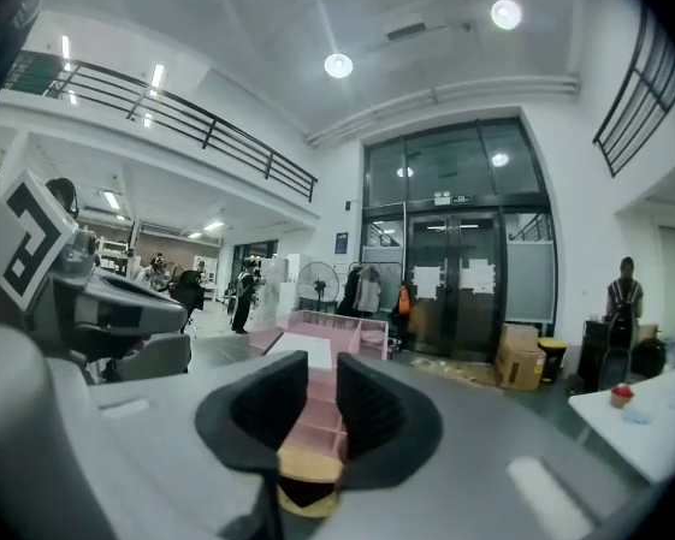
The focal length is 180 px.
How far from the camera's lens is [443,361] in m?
2.49

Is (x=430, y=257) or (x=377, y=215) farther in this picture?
(x=377, y=215)

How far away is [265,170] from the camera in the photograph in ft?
10.07

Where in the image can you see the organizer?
[347, 338]

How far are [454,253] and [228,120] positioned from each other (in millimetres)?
4571

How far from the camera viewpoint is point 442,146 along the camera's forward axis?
2943 millimetres

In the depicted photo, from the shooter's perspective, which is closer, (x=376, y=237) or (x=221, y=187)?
(x=221, y=187)

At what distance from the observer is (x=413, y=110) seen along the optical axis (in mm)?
2859

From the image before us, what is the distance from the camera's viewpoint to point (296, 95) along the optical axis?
9.102ft

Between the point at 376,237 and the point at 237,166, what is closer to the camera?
the point at 237,166

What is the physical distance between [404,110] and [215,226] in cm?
522.5

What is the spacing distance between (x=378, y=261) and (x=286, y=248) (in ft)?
7.96

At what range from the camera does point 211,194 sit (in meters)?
2.60

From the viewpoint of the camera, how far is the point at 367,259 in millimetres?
3630

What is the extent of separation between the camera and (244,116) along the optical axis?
8.312 ft

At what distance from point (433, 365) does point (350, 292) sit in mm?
1770

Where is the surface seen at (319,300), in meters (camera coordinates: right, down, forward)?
(-0.299, 0.506, 2.987)

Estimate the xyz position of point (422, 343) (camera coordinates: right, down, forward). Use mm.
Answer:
(1477, 1266, 2875)
